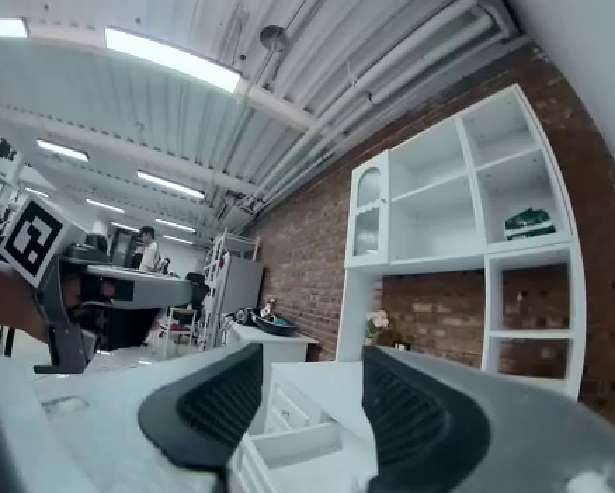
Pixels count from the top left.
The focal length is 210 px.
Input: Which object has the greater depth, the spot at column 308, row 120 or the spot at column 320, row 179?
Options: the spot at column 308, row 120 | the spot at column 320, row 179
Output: the spot at column 320, row 179
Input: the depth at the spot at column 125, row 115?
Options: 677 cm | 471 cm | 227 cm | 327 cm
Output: 227 cm
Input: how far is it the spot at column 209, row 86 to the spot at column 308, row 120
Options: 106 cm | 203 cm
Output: 106 cm
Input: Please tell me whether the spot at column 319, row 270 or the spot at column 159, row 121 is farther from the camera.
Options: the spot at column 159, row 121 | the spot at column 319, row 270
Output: the spot at column 159, row 121
